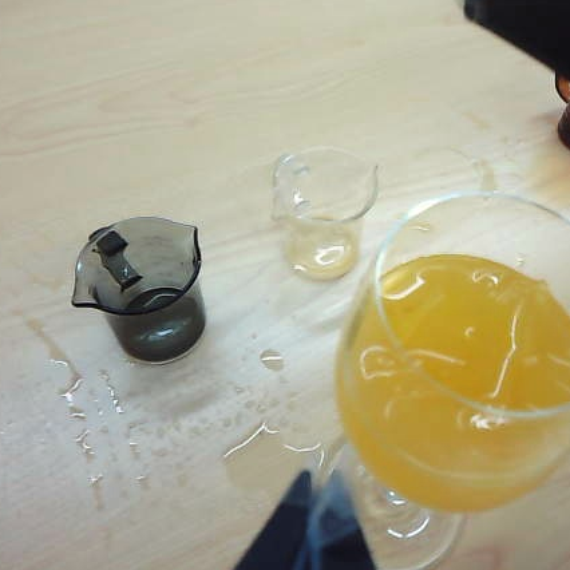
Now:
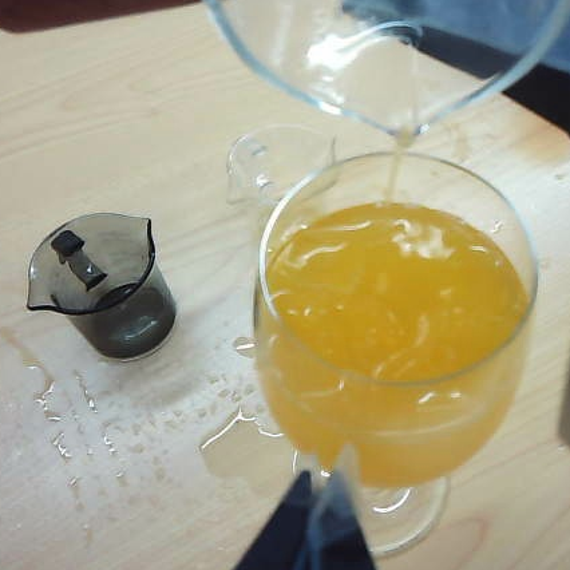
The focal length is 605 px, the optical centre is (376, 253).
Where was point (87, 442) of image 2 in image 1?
[111, 441]
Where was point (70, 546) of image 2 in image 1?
[89, 545]
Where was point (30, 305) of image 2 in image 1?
[74, 301]
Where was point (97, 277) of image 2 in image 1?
[132, 279]
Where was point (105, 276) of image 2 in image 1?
[140, 278]
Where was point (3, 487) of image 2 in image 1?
[24, 481]
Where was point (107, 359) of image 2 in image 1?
[135, 360]
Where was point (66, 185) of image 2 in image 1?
[102, 185]
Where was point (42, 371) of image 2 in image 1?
[69, 367]
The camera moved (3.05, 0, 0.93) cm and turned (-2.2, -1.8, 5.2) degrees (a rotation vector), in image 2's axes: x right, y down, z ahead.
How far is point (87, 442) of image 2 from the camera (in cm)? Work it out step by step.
Match in image 1: (111, 441)
Lens distortion: small
With the camera's turn undone = (111, 441) rotated by (2.2, 1.8, -5.2) degrees = (153, 435)
Disparity in x = 153 - 87 = 66 px
Pixels from centre = 153 - 376 = -223 px
Depth = (focal length · move right - pixels from centre · move ahead) / disparity = (605 · 3.05 - (-223) · 0.93) / 66 = (1845.25 - (-207.39)) / 66 = 2052.64 / 66 = 31.1 cm
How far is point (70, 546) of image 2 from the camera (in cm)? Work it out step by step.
Match in image 1: (89, 545)
Lens distortion: small
With the camera's turn undone = (89, 545) rotated by (2.2, 1.8, -5.2) degrees = (142, 536)
Disparity in x = 142 - 70 = 72 px
Pixels from centre = 142 - 376 = -234 px
Depth = (focal length · move right - pixels from centre · move ahead) / disparity = (605 · 3.05 - (-234) · 0.93) / 72 = (1845.25 - (-217.62)) / 72 = 2062.87 / 72 = 28.7 cm
